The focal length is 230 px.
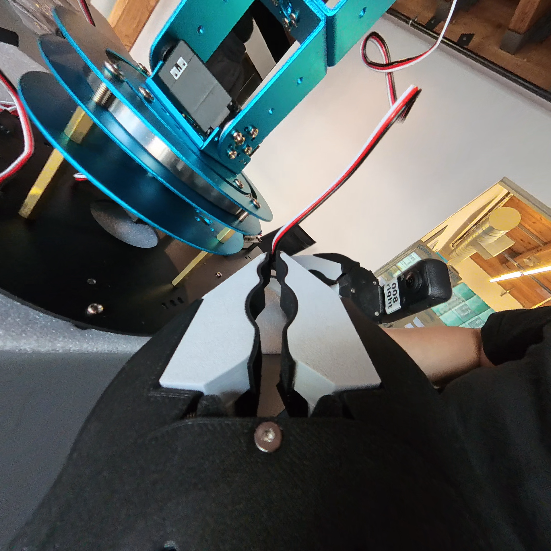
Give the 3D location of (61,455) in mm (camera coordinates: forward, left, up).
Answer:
(70, 65, -55)

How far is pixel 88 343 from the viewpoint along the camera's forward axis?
0.092 meters

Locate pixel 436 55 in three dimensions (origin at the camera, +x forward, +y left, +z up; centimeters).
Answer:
(212.9, -148.4, 202.4)

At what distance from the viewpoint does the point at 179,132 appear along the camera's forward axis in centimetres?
9.9

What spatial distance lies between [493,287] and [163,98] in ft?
16.751

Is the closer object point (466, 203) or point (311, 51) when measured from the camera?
point (311, 51)

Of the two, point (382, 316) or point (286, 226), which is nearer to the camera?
point (286, 226)

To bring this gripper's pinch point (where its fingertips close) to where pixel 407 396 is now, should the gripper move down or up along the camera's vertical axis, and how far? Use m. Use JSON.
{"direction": "down", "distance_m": 0.046}

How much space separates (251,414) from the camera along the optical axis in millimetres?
136

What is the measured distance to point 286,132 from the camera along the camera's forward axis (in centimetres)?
274.1

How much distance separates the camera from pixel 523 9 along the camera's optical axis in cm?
164.4

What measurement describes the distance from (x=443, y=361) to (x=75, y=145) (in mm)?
449

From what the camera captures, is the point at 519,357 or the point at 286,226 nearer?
the point at 286,226

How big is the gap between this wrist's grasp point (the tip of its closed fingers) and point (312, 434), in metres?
0.114

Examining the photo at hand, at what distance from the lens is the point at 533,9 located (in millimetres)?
1604

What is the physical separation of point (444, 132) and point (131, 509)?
283.6cm

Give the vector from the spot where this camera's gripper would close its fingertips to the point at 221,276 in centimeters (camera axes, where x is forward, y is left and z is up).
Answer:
(4.3, 4.5, -1.5)

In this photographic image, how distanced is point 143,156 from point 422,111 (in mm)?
2889

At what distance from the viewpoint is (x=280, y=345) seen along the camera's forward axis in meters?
0.207

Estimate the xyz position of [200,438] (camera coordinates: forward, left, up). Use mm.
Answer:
(50, 16, -35)

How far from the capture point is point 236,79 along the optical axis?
1638 millimetres

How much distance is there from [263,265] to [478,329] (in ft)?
1.437

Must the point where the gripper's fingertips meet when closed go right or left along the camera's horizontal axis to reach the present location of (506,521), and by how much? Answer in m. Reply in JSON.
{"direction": "right", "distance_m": 0.155}

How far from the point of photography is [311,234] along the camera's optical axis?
2481 mm

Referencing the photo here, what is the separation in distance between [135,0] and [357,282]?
10.120 feet

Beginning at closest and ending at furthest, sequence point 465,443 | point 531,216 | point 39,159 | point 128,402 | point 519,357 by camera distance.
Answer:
point 128,402, point 39,159, point 465,443, point 519,357, point 531,216

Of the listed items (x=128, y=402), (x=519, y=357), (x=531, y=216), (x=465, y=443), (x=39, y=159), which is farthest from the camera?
(x=531, y=216)
